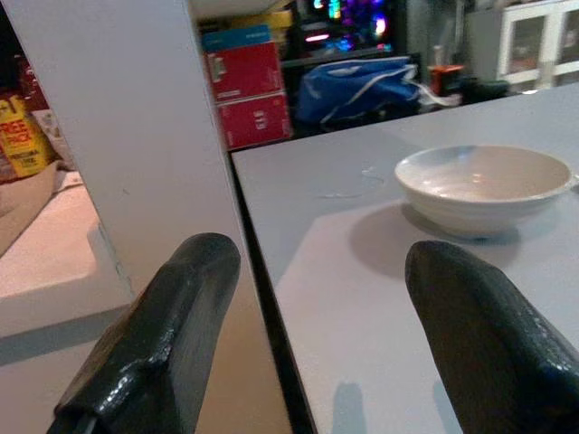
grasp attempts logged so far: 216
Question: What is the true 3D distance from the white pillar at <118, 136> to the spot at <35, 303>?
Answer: About 14.2 centimetres

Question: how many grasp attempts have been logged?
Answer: 216 grasp attempts

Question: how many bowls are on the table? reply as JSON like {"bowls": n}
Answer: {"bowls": 1}

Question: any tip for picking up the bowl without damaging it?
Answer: grip the rim gently

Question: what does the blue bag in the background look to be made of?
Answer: It looks like it's made of fabric.

